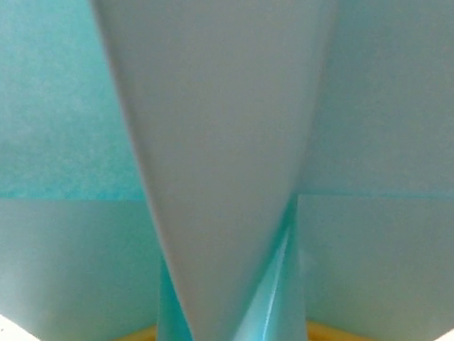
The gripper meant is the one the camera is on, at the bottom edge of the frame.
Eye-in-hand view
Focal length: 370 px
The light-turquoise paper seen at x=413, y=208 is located 5.3 cm from the end effector's fingertips.
